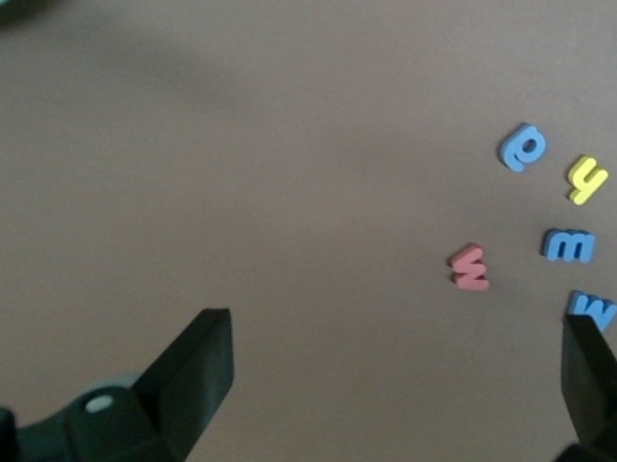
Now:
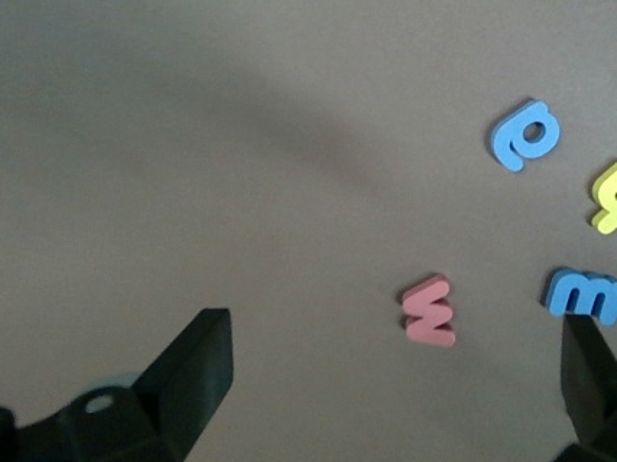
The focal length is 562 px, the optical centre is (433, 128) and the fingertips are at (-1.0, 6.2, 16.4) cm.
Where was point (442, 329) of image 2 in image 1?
[479, 279]
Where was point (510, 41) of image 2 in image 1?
[508, 87]
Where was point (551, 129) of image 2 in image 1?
[540, 142]
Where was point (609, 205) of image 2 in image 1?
[580, 186]
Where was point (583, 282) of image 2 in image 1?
[567, 237]
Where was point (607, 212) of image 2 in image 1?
[579, 191]
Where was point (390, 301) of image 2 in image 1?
[443, 264]
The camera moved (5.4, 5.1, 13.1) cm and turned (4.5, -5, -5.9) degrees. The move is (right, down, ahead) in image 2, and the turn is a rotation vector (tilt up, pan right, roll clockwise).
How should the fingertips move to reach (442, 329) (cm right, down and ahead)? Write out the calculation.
Same point in image 1: (479, 279)
Lens distortion: small
With the camera's turn undone = (479, 279) rotated by (-4.5, 5, 5.9) degrees = (512, 336)
Parallax in x = 512 - 442 = 70 px
Pixels from centre = 512 - 433 = 79 px
Depth = (focal length * move right - pixels from centre * move ahead) / parallax = (562 * 5.4 - 79 * 13.1) / 70 = (3034.8 - 1034.9) / 70 = 1999.9 / 70 = 28.6 cm
Right of the camera = (x - centre x) * depth / focal length = (442 - 433) * 28.6 / 562 = 0.5 cm
Down from the camera = (y - centre y) * depth / focal length = (329 - 128) * 28.6 / 562 = 10.2 cm
From the fingertips = (right, down, depth) - fingertips = (0.5, 10.2, 28.6) - (-1.0, 6.2, 16.4) = (1.5, 4.0, 12.2) cm
Would the fingertips close on that exact spot? no
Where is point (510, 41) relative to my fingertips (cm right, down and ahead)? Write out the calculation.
Same point in image 1: (508, 87)
Lens distortion: small
With the camera's turn undone = (508, 87) rotated by (-4.5, 5, 5.9) degrees = (560, 141)
Parallax in y = 141 - 41 = 100 px
Pixels from centre = 141 - 128 = 13 px
Depth = (focal length * move down - pixels from centre * move ahead) / parallax = (562 * 5.1 - 13 * 13.1) / 100 = (2866.2 - 170.3) / 100 = 2695.9 / 100 = 27.0 cm
Right of the camera = (x - centre x) * depth / focal length = (510 - 433) * 27.0 / 562 = 3.7 cm
Down from the camera = (y - centre y) * depth / focal length = (41 - 128) * 27.0 / 562 = -4.2 cm
From the fingertips = (right, down, depth) - fingertips = (3.7, -4.2, 27.0) - (-1.0, 6.2, 16.4) = (4.7, -10.4, 10.6) cm
Would the fingertips close on that exact spot? no
